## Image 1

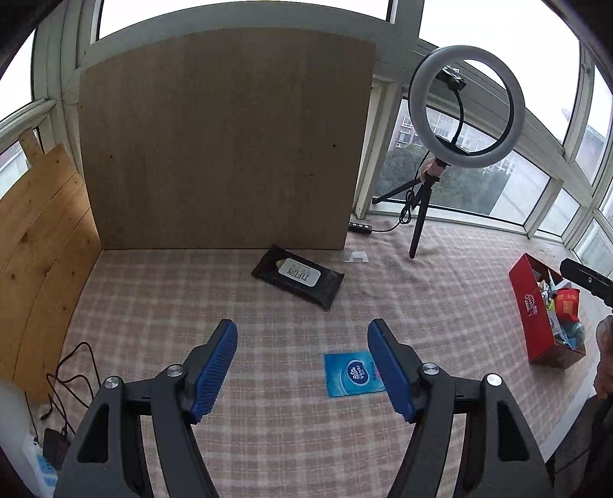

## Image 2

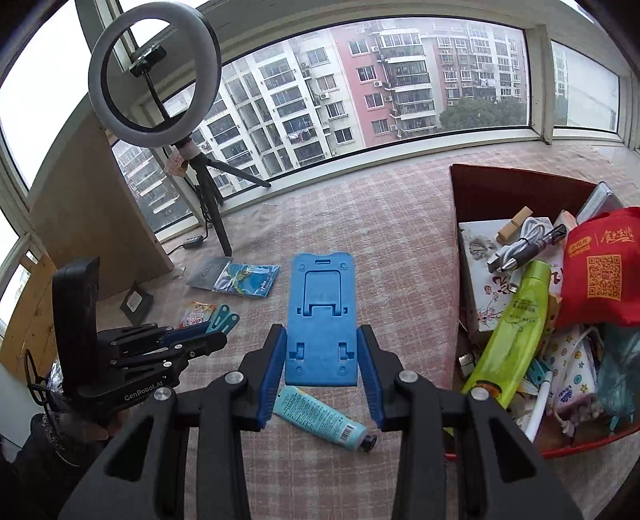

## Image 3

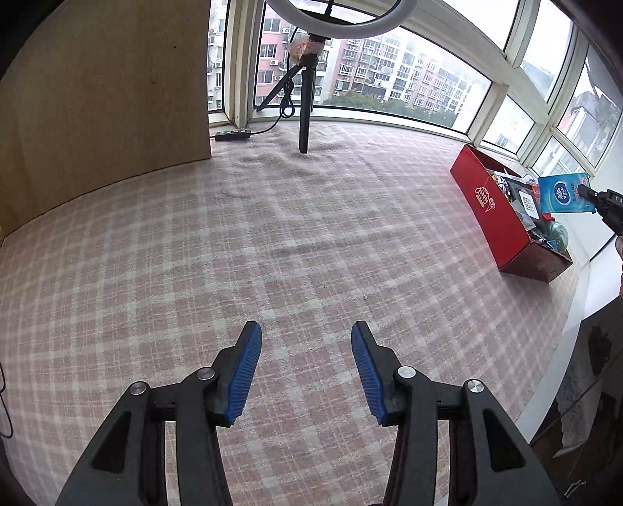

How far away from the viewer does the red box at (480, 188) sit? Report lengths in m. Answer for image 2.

It's roughly 0.253 meters from the lens.

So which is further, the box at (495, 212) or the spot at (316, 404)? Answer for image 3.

It would be the box at (495, 212).

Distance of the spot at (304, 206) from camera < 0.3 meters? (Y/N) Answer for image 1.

N

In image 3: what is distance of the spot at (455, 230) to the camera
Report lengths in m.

I'd say 0.356 meters.

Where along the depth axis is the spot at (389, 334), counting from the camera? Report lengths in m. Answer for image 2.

The depth is 0.244 meters.

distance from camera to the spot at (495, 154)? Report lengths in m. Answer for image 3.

That's 0.789 meters.

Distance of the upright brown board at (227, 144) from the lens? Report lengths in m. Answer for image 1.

Estimated at 0.332 meters.

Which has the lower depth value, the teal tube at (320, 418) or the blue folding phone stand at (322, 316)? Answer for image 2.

The blue folding phone stand, it seems.

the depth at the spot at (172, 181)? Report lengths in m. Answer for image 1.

Close to 0.349 meters.

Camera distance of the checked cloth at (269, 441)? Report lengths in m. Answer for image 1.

Roughly 0.230 meters from the viewpoint.

